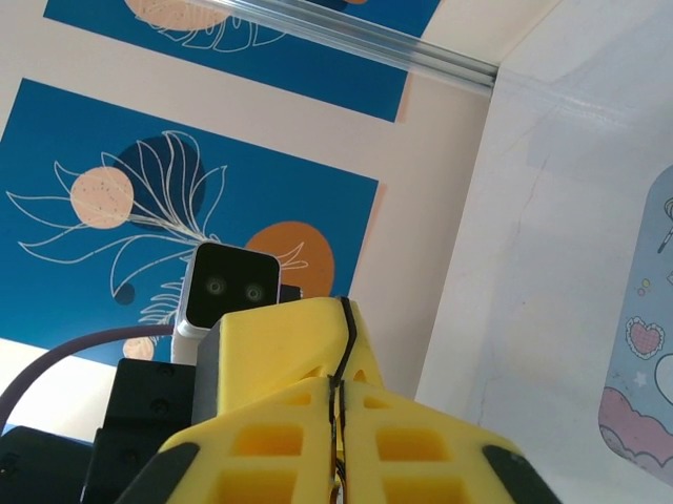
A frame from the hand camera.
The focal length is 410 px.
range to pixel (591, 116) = 14.9 inches.
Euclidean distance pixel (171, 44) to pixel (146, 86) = 3.3 inches.
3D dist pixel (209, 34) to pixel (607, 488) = 30.7 inches.
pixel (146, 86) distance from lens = 26.9 inches.
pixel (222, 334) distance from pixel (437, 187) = 25.7 inches.
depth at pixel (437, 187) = 28.3 inches.
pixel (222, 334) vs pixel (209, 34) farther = Pixel (209, 34).
